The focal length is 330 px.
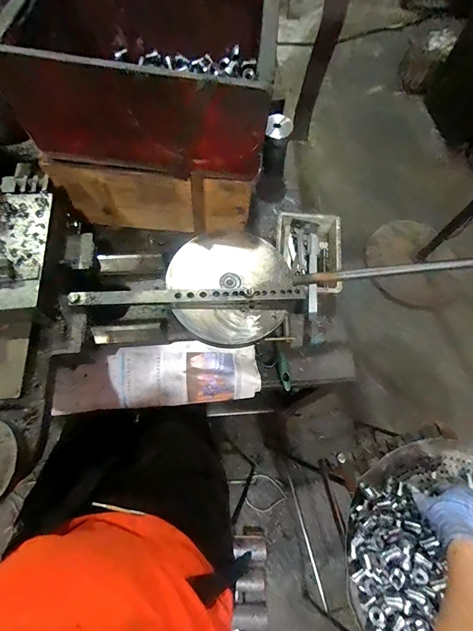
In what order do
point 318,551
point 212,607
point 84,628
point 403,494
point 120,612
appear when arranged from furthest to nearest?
point 318,551 > point 403,494 > point 212,607 > point 120,612 > point 84,628

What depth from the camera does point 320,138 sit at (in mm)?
2035

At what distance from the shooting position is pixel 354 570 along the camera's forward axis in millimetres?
521

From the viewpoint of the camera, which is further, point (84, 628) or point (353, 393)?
point (353, 393)

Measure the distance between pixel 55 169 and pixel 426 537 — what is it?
32.91 inches

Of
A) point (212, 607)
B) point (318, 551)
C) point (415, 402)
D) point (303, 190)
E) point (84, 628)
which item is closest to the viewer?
point (84, 628)

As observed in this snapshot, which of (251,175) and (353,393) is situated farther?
(353,393)

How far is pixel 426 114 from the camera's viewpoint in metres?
1.837

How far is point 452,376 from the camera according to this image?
51.28 inches

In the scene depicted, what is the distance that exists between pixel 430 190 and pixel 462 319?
991 mm

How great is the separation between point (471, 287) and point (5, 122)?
4.865 ft

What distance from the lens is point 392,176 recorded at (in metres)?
2.003

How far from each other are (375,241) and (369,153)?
798 mm

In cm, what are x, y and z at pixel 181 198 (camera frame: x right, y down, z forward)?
(-10.0, -21.1, 59.2)

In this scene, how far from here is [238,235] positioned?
0.528 m

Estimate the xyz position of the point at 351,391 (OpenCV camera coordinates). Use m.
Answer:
(0.489, 0.324, 1.399)

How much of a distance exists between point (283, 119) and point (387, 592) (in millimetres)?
847

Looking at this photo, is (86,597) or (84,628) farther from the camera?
(86,597)

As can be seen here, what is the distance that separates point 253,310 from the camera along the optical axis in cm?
48.3

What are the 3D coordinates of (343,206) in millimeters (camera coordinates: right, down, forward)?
(706, -717, 2157)

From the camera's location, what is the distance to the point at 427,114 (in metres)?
1.841

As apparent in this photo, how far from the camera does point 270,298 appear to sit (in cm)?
47.9

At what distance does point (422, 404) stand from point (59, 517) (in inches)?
52.87
